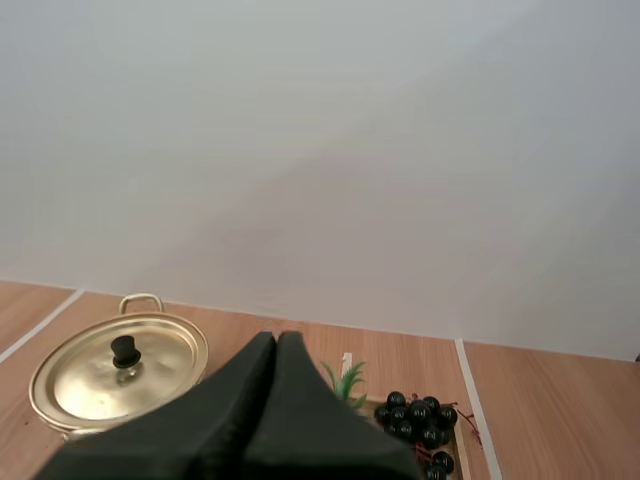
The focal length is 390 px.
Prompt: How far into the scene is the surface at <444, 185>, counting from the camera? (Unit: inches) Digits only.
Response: 18.9

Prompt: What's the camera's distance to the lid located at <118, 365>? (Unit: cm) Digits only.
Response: 39.9

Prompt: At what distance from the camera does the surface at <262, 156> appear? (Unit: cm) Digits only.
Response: 49.2

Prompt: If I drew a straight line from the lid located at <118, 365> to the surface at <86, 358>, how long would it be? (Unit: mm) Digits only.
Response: 44

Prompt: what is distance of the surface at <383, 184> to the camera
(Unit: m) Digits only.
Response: 0.489

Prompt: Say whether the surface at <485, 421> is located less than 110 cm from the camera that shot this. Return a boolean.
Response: true

